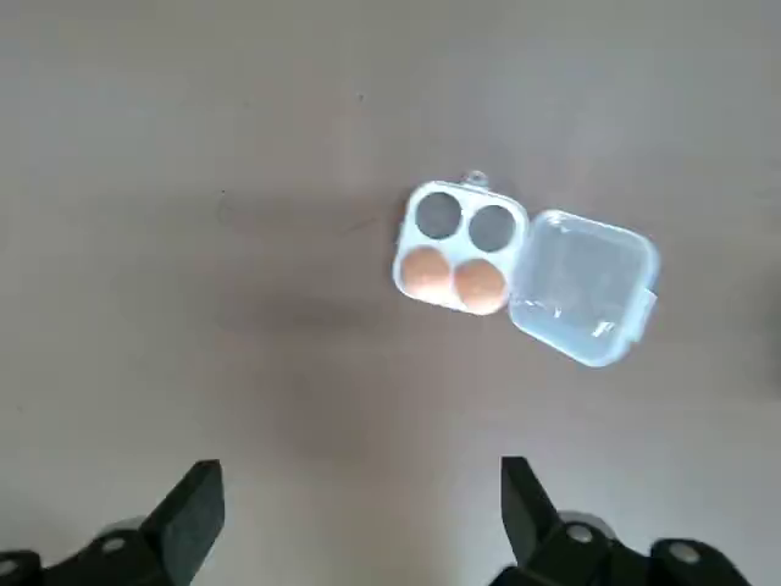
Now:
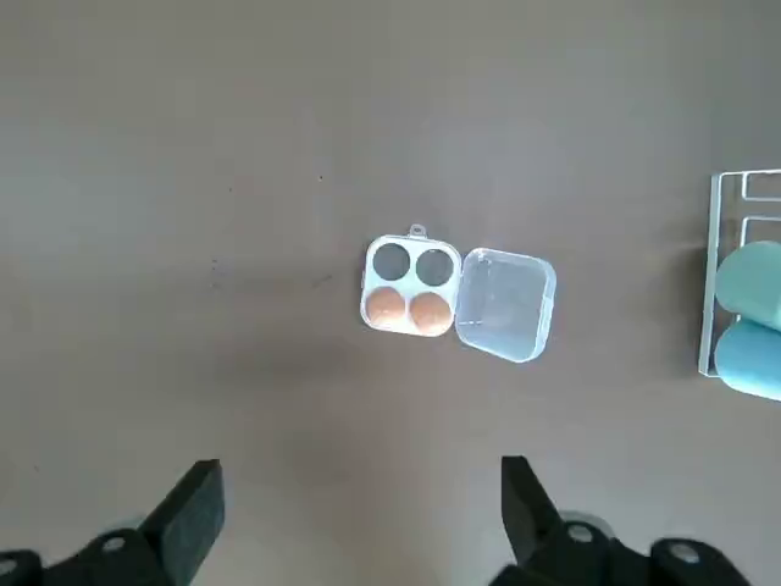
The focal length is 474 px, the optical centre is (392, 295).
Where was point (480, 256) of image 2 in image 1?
[554, 222]
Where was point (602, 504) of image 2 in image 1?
[651, 531]
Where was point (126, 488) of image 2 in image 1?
[111, 439]
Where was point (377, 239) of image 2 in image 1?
[423, 185]
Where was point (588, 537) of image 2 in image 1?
on the gripper
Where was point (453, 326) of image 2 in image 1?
[507, 305]
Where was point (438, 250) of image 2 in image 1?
[500, 207]
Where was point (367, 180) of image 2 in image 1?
[420, 106]
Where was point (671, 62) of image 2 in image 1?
out of view
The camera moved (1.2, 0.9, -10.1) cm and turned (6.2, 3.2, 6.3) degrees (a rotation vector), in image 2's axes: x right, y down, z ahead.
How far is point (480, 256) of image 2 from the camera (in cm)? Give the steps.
Match in image 1: (554, 222)
Lens distortion: small
Corrected for the turn = (554, 222) rotated by (-6.2, -3.2, -6.3) degrees = (517, 259)
Shift in x = 517 - 480 = 37 px
Pixels from centre = 517 - 392 = 125 px
Depth = (focal length × move right - pixels from centre × move ahead) / shift = (474 × 1.2 - 125 × (-10.1)) / 37 = (568.8 - (-1262.5)) / 37 = 1831.3 / 37 = 49.5 cm
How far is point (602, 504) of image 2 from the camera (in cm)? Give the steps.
Match in image 1: (651, 531)
Lens distortion: small
Corrected for the turn = (651, 531) rotated by (-6.2, -3.2, -6.3) degrees = (659, 560)
Shift in x = 659 - 602 = 57 px
Pixels from centre = 659 - 392 = 267 px
Depth = (focal length × move right - pixels from centre × move ahead) / shift = (474 × 1.2 - 267 × (-10.1)) / 57 = (568.8 - (-2696.7)) / 57 = 3265.5 / 57 = 57.3 cm
